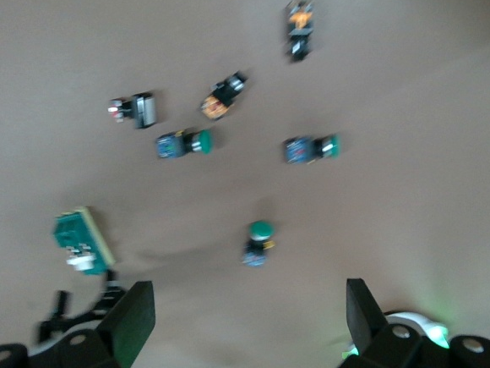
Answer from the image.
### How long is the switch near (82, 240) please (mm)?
About 123 millimeters.

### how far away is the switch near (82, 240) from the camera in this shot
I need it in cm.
About 53.9 centimeters.

